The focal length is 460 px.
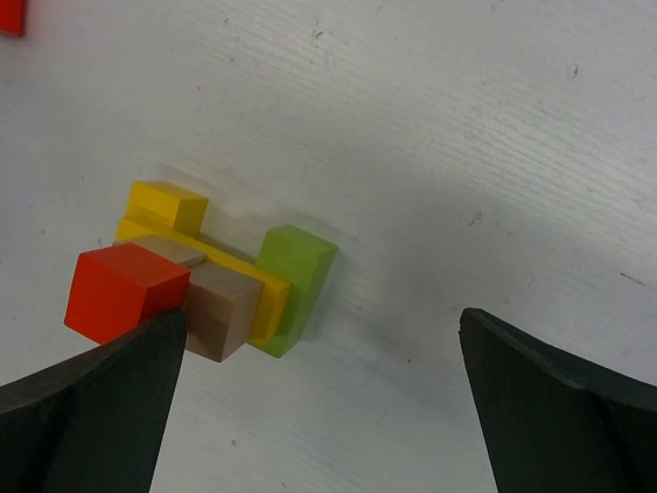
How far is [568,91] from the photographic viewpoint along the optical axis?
17.0cm

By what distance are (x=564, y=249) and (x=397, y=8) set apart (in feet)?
0.376

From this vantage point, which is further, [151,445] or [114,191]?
[114,191]

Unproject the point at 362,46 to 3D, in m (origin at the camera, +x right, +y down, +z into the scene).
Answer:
(0.014, -0.081, 0.186)

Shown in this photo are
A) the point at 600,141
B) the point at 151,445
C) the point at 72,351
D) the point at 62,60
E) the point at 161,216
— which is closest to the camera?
the point at 151,445

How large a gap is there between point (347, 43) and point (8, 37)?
174 mm

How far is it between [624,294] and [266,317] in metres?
0.137

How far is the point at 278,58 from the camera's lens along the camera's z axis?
7.68 inches

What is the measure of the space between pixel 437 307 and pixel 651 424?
13.2 cm

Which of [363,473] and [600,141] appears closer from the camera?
[600,141]

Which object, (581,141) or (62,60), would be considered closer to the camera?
(581,141)

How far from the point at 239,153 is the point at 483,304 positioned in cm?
12.4

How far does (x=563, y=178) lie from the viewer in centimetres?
17.4

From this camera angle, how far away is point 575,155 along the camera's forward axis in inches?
6.78

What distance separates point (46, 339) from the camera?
0.247 m

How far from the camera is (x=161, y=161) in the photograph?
216 millimetres

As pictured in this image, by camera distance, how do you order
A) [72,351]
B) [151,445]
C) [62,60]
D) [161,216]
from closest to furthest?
[151,445] → [161,216] → [62,60] → [72,351]

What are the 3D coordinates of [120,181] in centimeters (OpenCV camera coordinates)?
(-10.1, -3.1, 22.2)

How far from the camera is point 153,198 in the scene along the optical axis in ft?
0.638

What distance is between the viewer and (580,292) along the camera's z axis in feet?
0.583

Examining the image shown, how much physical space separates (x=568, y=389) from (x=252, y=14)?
0.183m

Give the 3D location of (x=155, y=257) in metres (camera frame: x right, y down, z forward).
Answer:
(-0.059, 0.004, 0.157)

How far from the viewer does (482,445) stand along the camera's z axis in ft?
0.642
